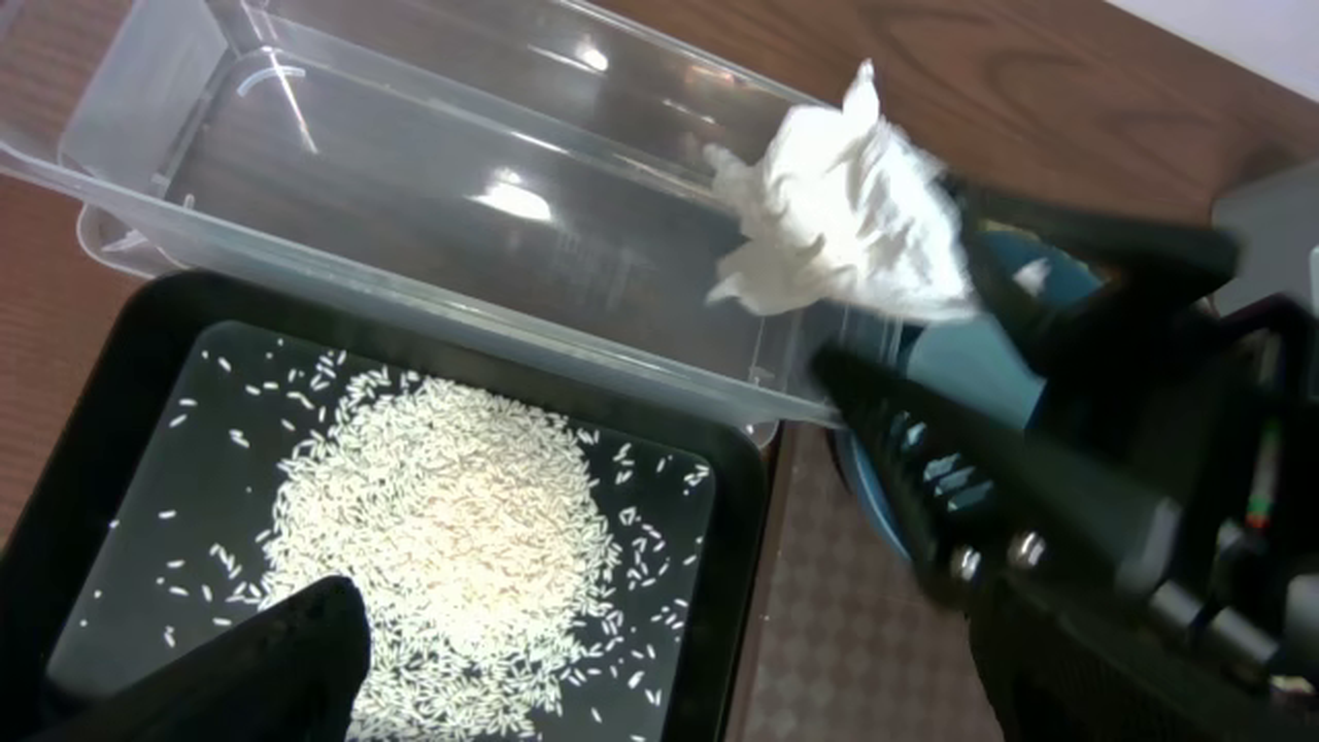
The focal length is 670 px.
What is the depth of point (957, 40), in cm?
45.3
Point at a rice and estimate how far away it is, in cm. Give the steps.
Pixel: (437, 506)
Edge pixels: (269, 539), (603, 590)
Size in the image = √((603 - 269)² + (590 - 539)²) = 338 px
Real size ≈ 14.6 cm
Distance = focal length · real size / size in the image = 670 · 14.6 / 338 = 28.9 cm
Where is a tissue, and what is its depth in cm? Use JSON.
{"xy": [846, 209], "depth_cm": 20.0}
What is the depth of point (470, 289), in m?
0.325
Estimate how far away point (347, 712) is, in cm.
9.1
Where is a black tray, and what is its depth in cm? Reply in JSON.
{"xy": [126, 460], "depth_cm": 27.1}
